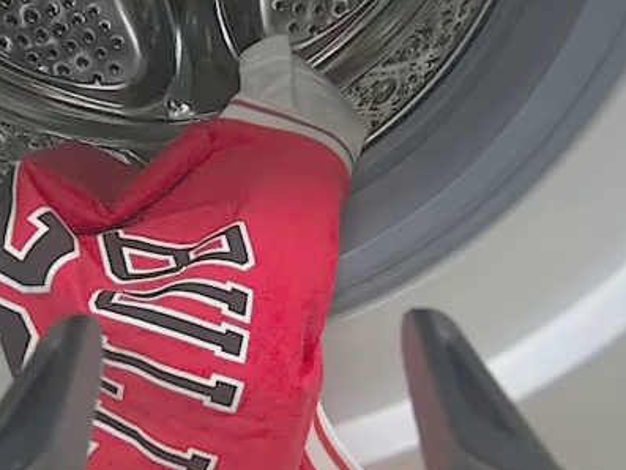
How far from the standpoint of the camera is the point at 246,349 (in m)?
0.25

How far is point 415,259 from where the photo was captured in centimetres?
29.9

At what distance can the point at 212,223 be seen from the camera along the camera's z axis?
28.1cm

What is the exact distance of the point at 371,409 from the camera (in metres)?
0.35

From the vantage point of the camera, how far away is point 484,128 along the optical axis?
0.28m

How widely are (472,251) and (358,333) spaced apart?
0.189 ft

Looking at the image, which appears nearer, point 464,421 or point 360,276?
point 464,421

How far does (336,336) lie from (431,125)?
94 millimetres

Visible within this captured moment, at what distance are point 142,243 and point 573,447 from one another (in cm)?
22.3

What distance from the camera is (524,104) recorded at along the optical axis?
0.886 ft

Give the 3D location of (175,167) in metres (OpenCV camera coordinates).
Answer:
(-0.056, -0.026, 0.311)

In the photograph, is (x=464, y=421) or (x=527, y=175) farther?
(x=527, y=175)

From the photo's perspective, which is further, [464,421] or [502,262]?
[502,262]

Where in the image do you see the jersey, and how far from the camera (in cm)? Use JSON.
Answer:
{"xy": [191, 387], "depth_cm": 25.0}

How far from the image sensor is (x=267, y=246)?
0.888 feet

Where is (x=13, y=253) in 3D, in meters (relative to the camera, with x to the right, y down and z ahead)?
(-0.103, 0.007, 0.260)

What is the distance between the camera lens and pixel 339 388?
0.34 m

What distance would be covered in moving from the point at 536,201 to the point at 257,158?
0.11m
